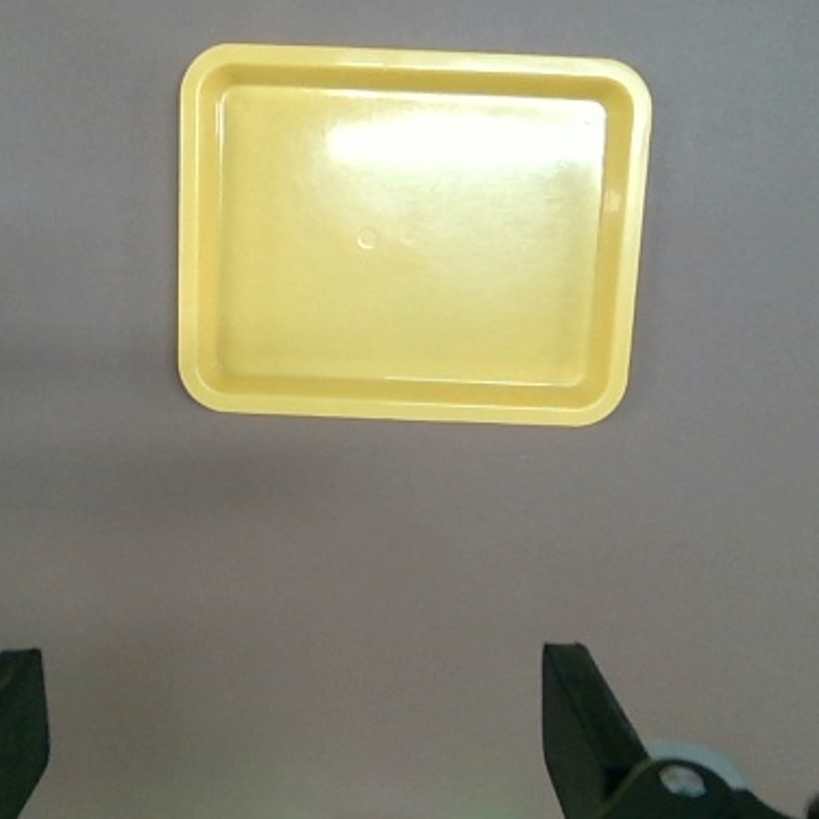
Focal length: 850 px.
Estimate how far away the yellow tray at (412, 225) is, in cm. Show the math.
Actual span ~ 33.2 cm
Edge pixels: (182, 225), (639, 244)
Apparent span = sqrt((639 - 182)**2 + (244 - 225)**2) = 457 px
Depth = focal length * actual span / apparent span = 850 * 33.2 / 457 = 61.8 cm
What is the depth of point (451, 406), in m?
0.630
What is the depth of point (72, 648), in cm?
69.5
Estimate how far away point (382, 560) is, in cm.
67.7
